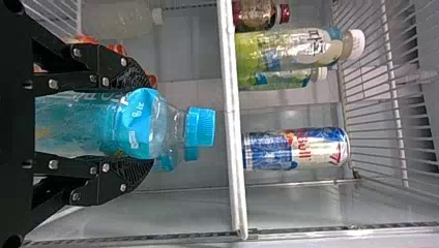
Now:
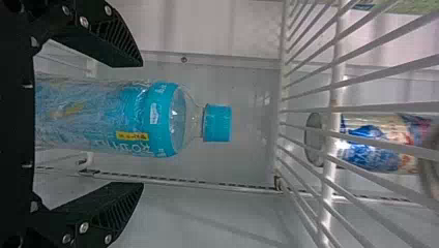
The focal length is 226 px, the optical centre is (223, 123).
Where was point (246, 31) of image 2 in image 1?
[207, 97]
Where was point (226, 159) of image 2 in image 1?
[206, 173]
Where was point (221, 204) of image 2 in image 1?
[202, 195]
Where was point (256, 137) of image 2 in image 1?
[222, 157]
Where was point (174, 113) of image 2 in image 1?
[170, 150]
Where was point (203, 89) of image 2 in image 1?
hidden
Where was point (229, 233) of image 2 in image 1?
[203, 203]
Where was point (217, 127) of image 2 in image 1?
[190, 154]
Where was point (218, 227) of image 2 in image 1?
[198, 202]
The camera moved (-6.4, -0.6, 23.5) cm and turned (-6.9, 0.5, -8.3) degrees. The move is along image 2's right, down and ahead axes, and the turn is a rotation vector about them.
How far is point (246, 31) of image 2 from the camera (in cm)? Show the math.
Same point in image 1: (207, 97)
Lens distortion: small
Without the rotation = (207, 97) rotated by (6.9, -0.5, 8.3) degrees = (211, 67)
Parallax in y = 67 − 31 = 36 px
Pixels from centre = 67 − 123 = -56 px
Depth = (focal length × move down − pixels from centre × move ahead) / parallax = (226 × (-0.6) − (-56) × 23.5) / 36 = (-135.6 − (-1316)) / 36 = 1180.4 / 36 = 32.8 cm
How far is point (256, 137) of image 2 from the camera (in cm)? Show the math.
Same point in image 1: (222, 157)
Lens distortion: small
Without the rotation = (222, 157) rotated by (6.9, -0.5, 8.3) degrees = (217, 129)
Parallax in x = 217 − 256 = -39 px
Pixels from centre = 217 − 223 = -6 px
Depth = (focal length × move right − pixels from centre × move ahead) / parallax = (226 × (-6.4) − (-6) × 23.5) / (-39) = (-1446.4 − (-141)) / (-39) = -1305.4 / (-39) = 33.5 cm
